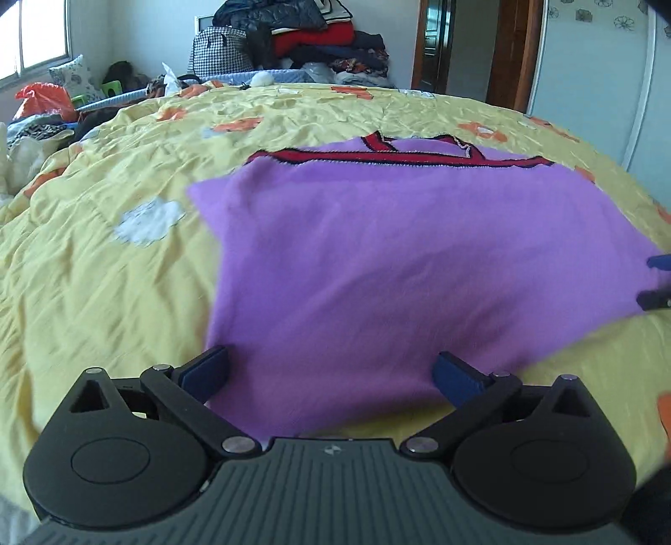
- farther object (the checked bag at (219, 53) | the yellow bedspread at (104, 272)): checked bag
- farther object (the small purple knit garment at (398, 260) | point (400, 118)): point (400, 118)
- farther object (the wooden door at (511, 45) | point (80, 263)): wooden door at (511, 45)
- farther object (point (347, 121) | point (198, 96)): point (198, 96)
- farther object (point (414, 199) | point (474, 151)): point (474, 151)
